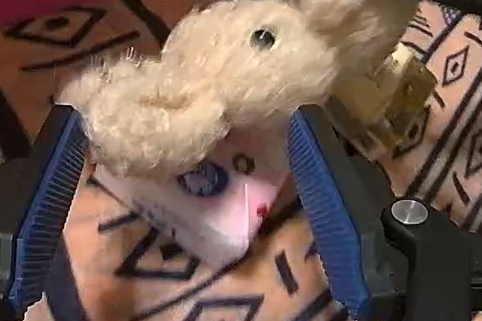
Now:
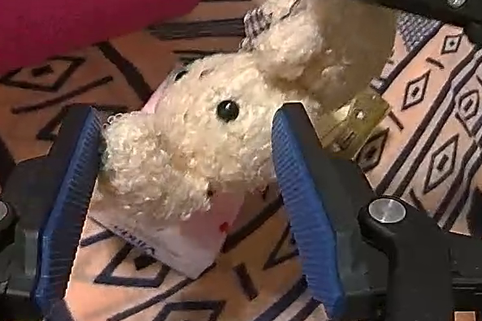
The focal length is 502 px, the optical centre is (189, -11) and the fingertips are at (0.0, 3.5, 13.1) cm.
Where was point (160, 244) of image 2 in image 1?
[187, 228]
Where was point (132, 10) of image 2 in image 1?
out of view
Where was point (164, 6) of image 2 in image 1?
out of view
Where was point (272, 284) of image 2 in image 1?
[313, 277]
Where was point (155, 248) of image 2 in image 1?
[180, 233]
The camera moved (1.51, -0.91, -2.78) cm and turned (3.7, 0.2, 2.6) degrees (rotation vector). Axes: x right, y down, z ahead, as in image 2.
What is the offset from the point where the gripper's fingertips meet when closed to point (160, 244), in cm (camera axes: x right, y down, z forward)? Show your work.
Same point in image 1: (187, 228)
Lens distortion: too large to triangulate
Depth by eye: about 16.1 cm
Right of the camera: about -1.0 cm
Down from the camera: about 9.0 cm
From the fingertips = (right, down, depth) - fingertips = (-1.0, 9.0, 16.1) - (0.0, 3.5, 13.1) = (-1.0, 5.5, 3.0) cm
Would the fingertips close on that exact spot? no
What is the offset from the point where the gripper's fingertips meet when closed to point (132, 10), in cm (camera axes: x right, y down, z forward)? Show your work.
Same point in image 1: out of view, so can't triangulate
Depth by eye: about 23.5 cm
Right of the camera = (x - centre x) * depth / focal length = (132 - 189) * 23.5 / 502 = -2.7 cm
Down from the camera = (y - centre y) * depth / focal length = (10 - (-11)) * 23.5 / 502 = 1.0 cm
From the fingertips = (right, down, depth) - fingertips = (-2.7, 1.0, 23.5) - (0.0, 3.5, 13.1) = (-2.7, -2.5, 10.4) cm
Would the fingertips close on that exact spot? no
